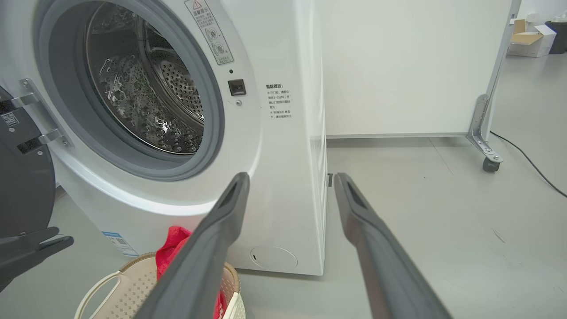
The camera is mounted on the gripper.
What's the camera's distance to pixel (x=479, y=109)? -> 81.1 cm
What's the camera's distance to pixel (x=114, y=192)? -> 47.8 cm
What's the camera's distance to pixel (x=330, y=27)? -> 76.6 cm
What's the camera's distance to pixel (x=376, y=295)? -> 6.2 cm
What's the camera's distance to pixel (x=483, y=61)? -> 72.6 cm
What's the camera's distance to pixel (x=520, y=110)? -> 112.9 cm
